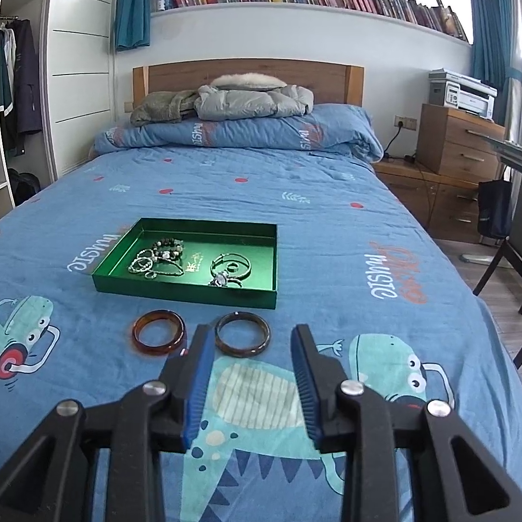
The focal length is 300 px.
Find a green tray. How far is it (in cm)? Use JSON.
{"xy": [180, 289], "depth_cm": 42.6}
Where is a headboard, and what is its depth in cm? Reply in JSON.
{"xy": [246, 66], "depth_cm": 162.1}
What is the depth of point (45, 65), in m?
1.093
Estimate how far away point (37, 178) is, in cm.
146.4
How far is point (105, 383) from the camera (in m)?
0.308
